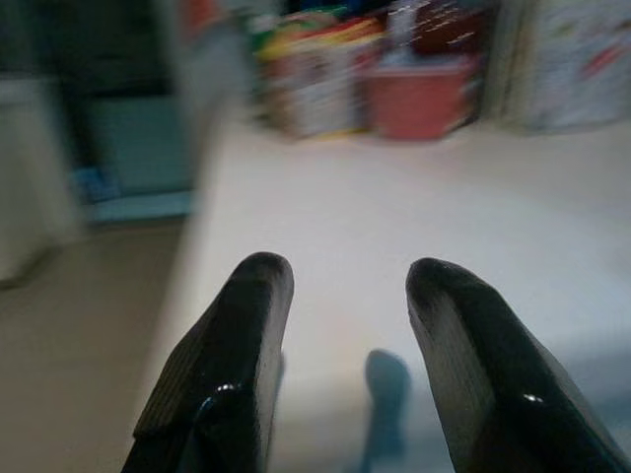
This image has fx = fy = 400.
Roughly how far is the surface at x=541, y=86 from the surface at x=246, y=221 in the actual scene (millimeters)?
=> Looks like 424 mm.
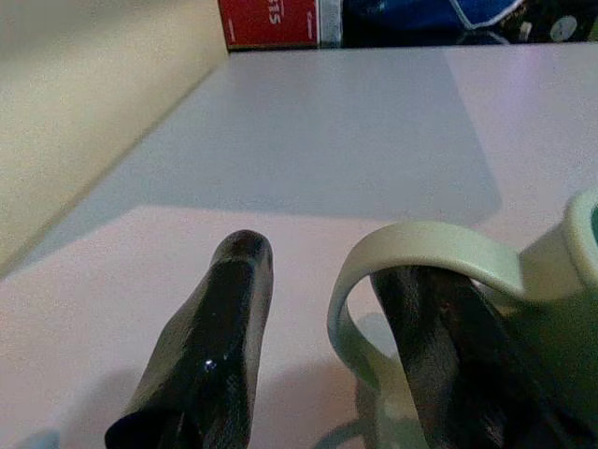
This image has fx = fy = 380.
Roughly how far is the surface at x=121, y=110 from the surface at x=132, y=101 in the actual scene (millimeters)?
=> Looks like 22 mm.
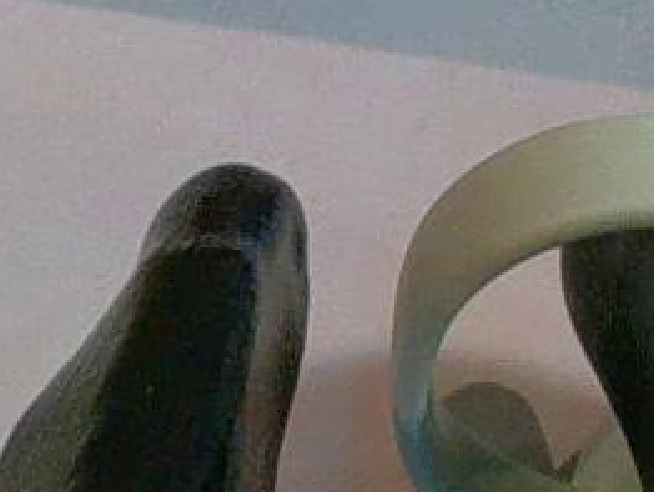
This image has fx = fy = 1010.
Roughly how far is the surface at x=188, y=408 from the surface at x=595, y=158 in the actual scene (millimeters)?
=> Looks like 40 mm.
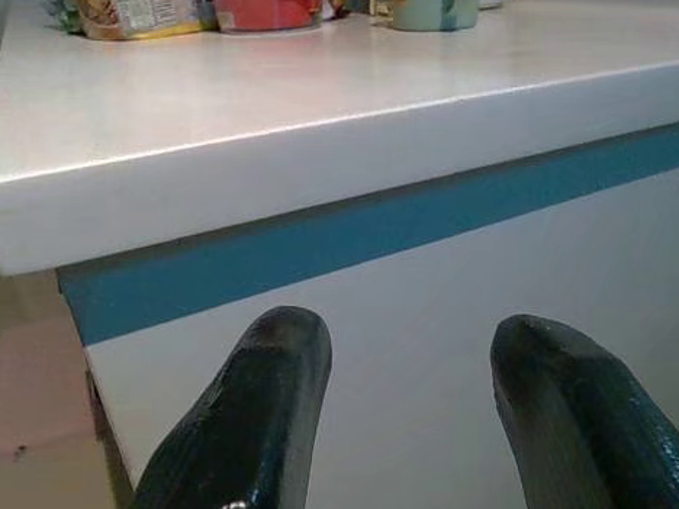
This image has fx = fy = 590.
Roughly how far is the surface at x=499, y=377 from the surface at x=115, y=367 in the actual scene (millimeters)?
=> Looks like 206 mm.
